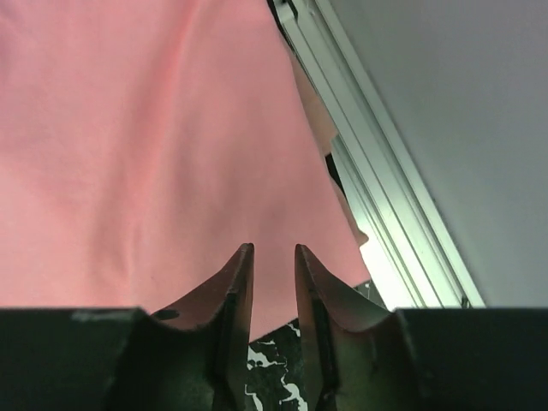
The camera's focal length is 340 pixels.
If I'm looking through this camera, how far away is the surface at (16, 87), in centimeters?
18.0
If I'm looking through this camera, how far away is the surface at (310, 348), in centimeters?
9.6
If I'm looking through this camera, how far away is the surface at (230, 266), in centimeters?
11.7
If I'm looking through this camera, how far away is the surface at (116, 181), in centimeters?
18.4
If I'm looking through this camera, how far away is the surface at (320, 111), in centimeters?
21.6
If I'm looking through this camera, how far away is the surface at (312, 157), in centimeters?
19.0
